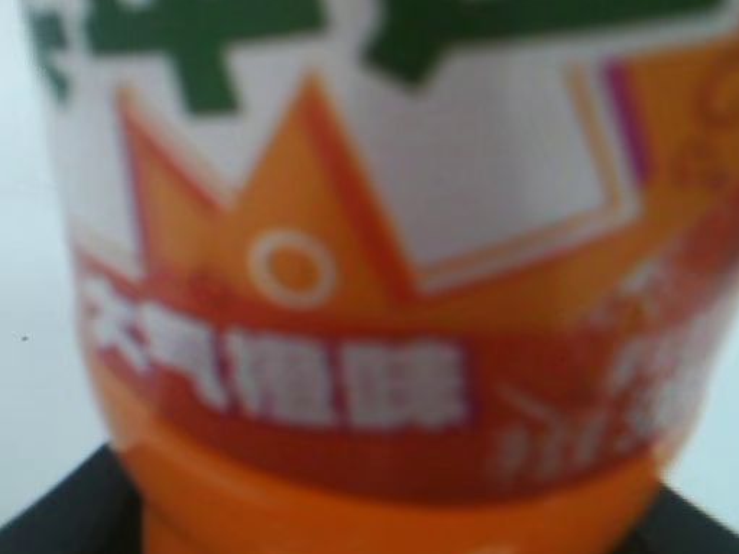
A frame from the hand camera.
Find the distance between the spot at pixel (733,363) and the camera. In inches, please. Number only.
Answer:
8.4
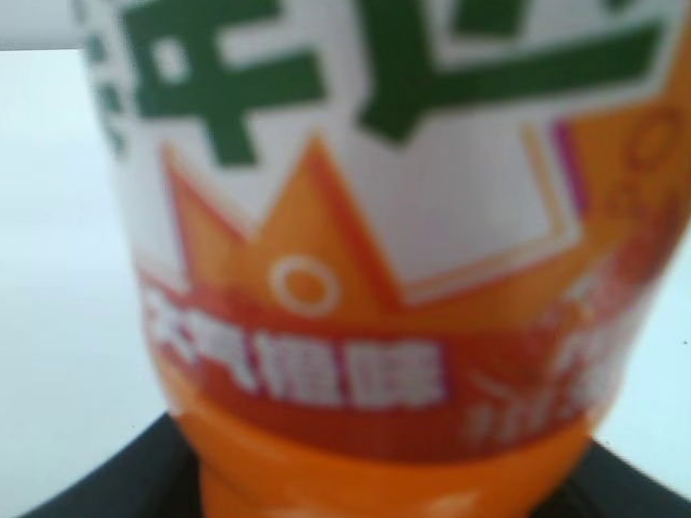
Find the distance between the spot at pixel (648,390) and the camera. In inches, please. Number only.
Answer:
6.9
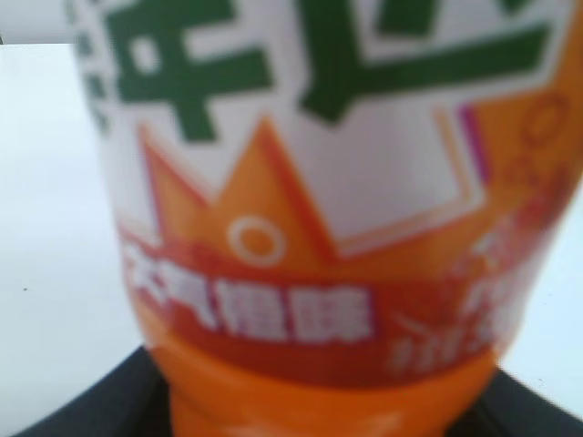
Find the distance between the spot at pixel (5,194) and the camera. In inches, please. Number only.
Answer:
9.8
